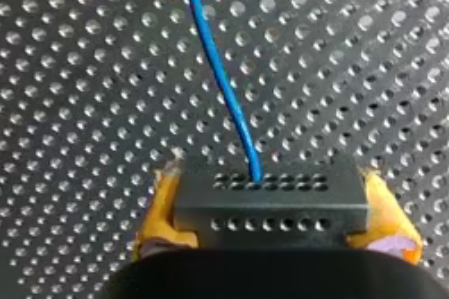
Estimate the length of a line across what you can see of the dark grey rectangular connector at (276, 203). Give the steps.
True size ≈ 4.0 cm
Opposite edges: (176, 203), (365, 203)
Size in pixels = 365 − 176 = 189 px
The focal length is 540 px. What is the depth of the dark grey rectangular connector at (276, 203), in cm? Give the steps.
Depth = focal length × true size ÷ size in pixels = 540 × 4.0 ÷ 189 = 11.4 cm
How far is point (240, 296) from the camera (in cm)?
7.6
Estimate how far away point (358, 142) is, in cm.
37.3
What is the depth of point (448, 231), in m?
0.393
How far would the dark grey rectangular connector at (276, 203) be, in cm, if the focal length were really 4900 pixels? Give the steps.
Depth = focal length × true size ÷ size in pixels = 4900 × 4.0 ÷ 189 = 103.7 cm
